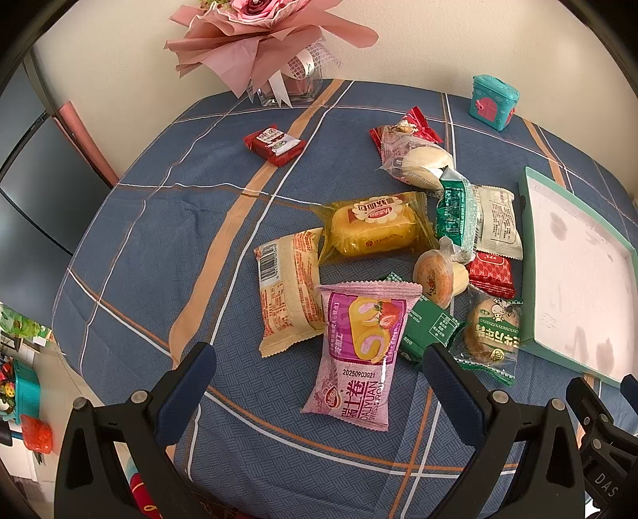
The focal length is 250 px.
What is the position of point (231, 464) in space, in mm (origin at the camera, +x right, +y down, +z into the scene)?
(-71, 156, 148)

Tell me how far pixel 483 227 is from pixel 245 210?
0.25m

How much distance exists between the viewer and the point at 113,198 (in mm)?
359

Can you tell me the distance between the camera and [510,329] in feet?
0.49

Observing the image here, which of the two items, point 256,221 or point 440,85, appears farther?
point 440,85

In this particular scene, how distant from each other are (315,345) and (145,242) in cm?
26.9

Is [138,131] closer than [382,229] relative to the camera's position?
No

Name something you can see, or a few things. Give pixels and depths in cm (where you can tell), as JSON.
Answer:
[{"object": "glass vase", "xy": [297, 90]}, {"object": "small red packet", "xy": [274, 145], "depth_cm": 28.0}, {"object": "pink roll-cake pack", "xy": [361, 351], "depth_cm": 13.6}, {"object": "blue checked tablecloth", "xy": [160, 240], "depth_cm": 26.9}, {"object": "orange-beige pack", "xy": [287, 288], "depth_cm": 17.7}, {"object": "yellow cake pack", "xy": [373, 228], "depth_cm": 18.3}]

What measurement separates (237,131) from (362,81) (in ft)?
0.96

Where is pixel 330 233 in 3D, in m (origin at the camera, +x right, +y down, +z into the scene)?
(0.011, -0.035, 0.205)

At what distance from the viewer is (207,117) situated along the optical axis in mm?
428

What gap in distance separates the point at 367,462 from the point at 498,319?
150mm

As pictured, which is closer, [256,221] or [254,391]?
[254,391]

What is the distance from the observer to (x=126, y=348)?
0.21m

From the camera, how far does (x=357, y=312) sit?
0.14 metres

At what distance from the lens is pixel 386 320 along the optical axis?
136mm

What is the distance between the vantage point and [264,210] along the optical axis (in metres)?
0.26

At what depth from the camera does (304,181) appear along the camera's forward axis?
0.896 feet
